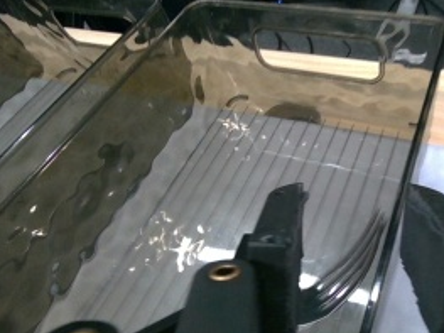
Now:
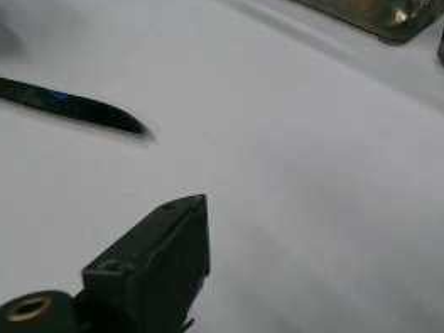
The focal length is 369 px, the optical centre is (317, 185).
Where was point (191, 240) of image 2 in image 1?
on the gripper
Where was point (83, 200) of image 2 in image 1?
out of view
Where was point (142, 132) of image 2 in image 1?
out of view
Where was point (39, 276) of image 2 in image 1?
out of view
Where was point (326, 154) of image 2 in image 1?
out of view
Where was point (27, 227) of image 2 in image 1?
out of view
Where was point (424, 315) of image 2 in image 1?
out of view
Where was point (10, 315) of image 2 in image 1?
on the gripper
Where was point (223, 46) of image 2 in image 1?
out of view
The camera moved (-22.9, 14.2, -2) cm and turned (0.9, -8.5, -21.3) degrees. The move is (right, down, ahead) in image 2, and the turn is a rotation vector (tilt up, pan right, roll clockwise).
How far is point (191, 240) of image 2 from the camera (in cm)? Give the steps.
Match in image 1: it moves with the camera, so can't triangulate
Depth by eye ≈ 8.1 cm
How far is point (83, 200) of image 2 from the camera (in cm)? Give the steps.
Match in image 1: out of view, so can't triangulate
Depth by eye ≈ 15.3 cm
